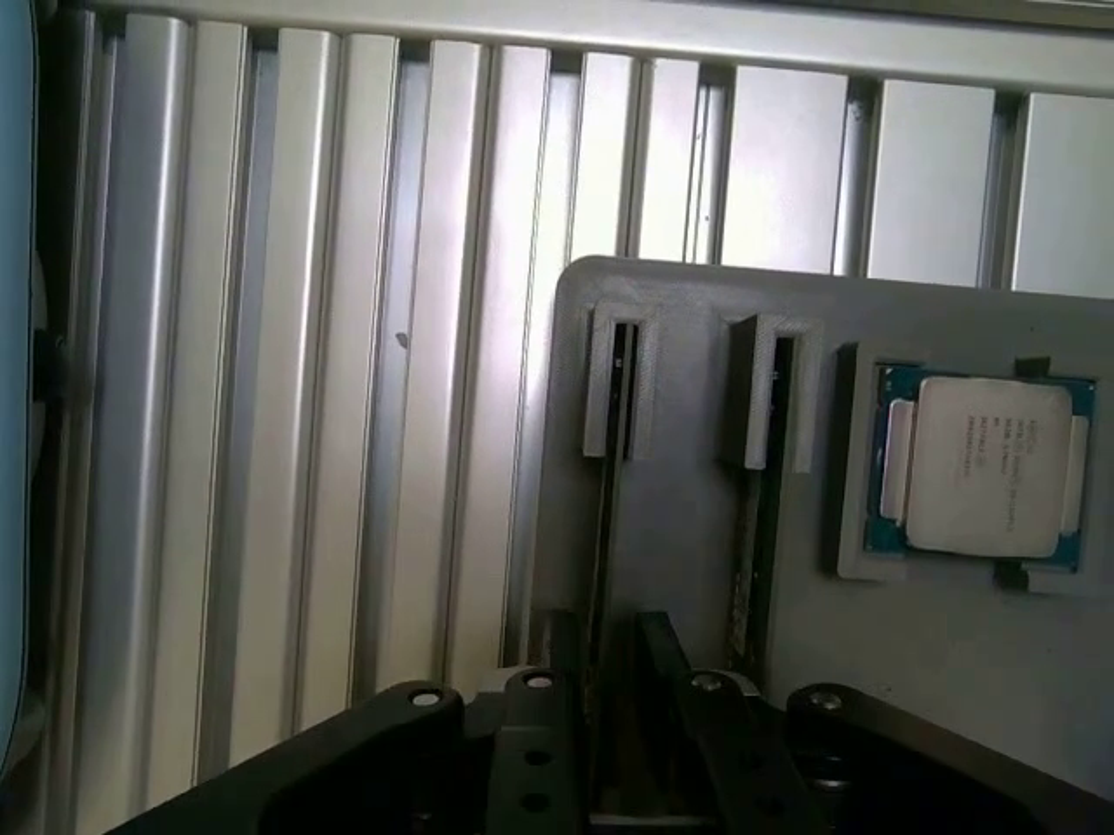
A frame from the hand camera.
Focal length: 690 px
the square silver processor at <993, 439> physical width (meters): 0.043
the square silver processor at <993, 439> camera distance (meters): 0.162
